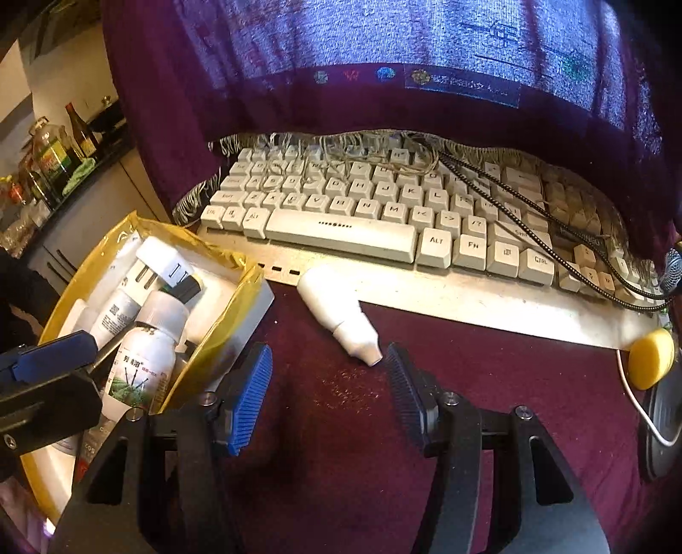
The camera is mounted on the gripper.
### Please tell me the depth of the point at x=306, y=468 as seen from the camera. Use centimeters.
11 centimeters

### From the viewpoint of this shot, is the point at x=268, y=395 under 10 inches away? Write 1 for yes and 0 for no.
1

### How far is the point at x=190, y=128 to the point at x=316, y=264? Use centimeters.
18 centimeters

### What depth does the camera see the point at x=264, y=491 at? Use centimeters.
10 centimeters

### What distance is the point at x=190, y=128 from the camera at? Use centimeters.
19 centimeters

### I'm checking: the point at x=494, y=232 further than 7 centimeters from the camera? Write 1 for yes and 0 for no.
1

